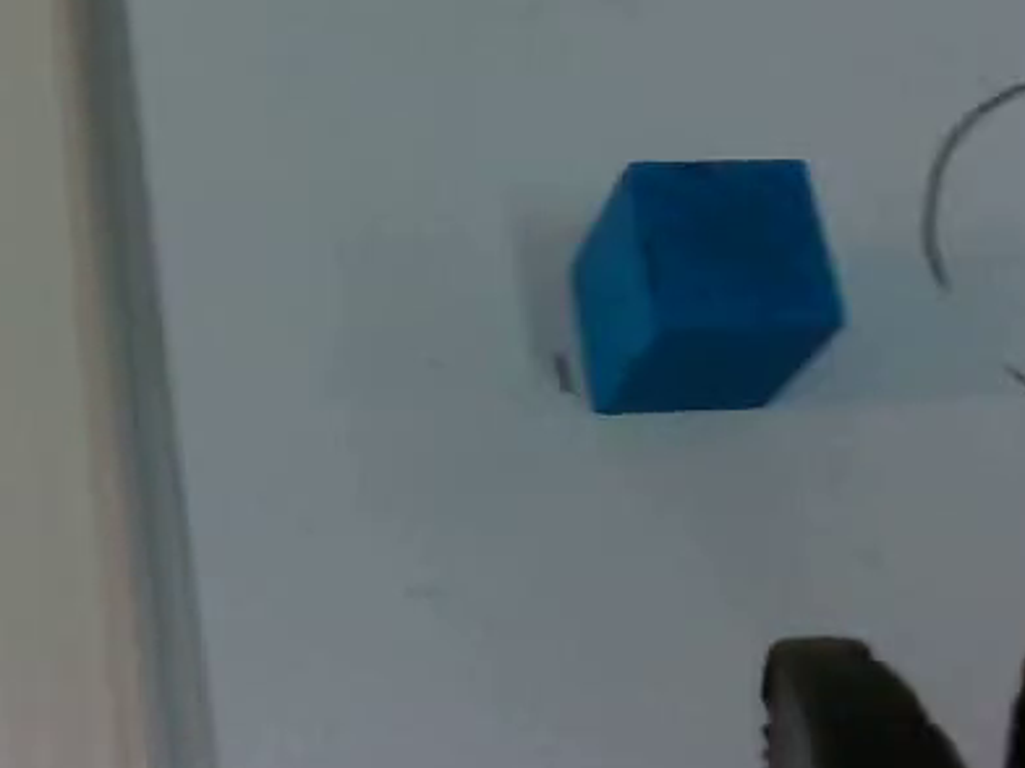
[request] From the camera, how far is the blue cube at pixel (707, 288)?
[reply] about 0.398 meters
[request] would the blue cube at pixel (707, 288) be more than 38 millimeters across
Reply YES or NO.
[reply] YES
